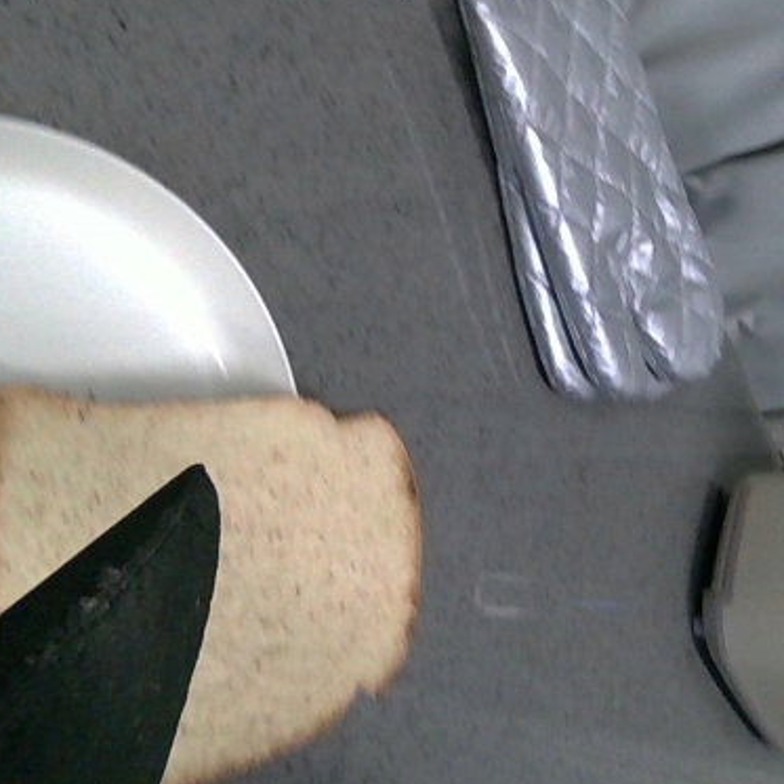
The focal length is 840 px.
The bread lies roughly 178 millimetres from the fingertips.
